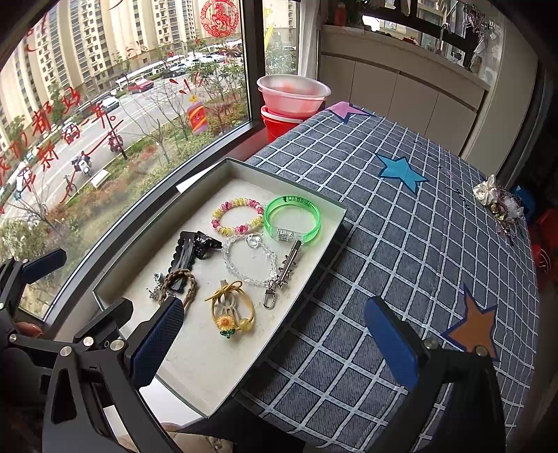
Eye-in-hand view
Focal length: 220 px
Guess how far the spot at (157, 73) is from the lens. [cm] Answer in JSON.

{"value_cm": 57.4}

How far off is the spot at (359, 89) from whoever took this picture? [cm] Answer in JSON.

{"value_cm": 109.6}

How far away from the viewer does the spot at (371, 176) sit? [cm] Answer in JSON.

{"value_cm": 34.8}

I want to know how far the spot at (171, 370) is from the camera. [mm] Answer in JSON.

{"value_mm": 179}

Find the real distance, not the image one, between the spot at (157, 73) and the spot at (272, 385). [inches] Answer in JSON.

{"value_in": 40.0}

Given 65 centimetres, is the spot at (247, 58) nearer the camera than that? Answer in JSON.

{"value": false}

